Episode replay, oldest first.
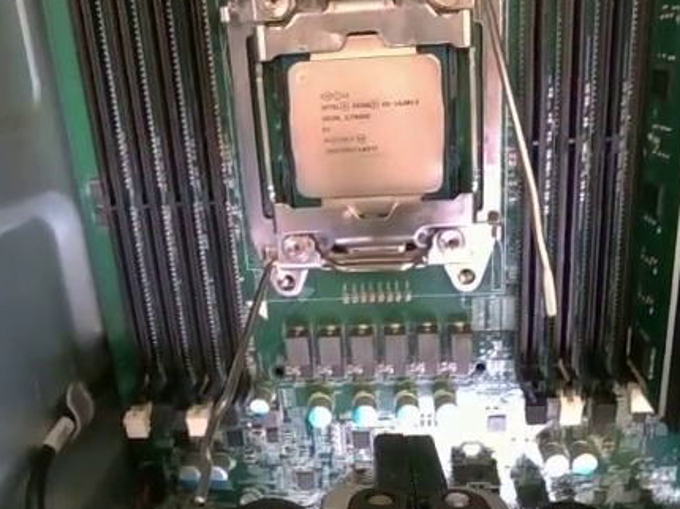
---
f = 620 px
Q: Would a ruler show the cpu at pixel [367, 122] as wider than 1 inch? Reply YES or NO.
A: YES
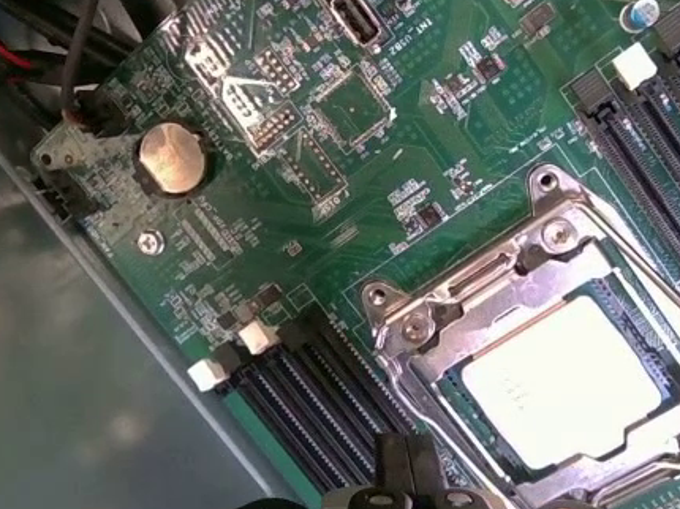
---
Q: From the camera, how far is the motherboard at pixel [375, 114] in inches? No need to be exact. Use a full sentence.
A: The range from the camera to the motherboard at pixel [375, 114] is 7 inches.
